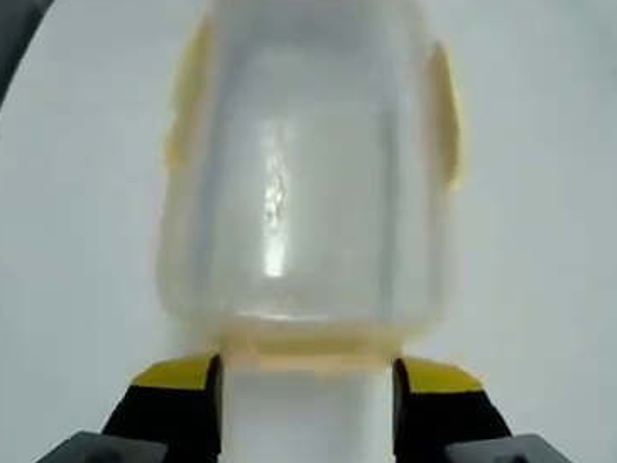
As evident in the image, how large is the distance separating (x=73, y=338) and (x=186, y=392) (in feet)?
0.436

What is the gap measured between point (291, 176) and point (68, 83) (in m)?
0.173

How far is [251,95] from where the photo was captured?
0.669ft

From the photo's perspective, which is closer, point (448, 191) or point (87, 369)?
point (87, 369)

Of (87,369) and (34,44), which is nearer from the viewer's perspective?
(87,369)

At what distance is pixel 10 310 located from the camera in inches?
6.34

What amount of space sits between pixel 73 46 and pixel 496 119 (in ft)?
1.044

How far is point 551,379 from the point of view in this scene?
7.52 inches

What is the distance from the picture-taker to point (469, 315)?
193mm

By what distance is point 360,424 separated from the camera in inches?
6.88

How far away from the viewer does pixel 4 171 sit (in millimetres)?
176

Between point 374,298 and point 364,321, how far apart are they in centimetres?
1.4

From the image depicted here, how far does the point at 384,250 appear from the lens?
195 mm

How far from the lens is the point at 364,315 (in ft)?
0.614

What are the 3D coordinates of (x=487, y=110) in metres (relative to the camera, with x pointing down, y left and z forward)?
(-0.084, -0.129, 0.224)

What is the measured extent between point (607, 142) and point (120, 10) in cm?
43.5

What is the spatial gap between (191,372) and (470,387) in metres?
0.077

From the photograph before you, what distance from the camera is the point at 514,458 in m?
0.049

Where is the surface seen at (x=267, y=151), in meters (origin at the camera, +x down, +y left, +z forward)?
(-0.045, 0.023, 0.198)

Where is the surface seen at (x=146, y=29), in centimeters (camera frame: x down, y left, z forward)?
(-14.2, 11.6, 20.7)
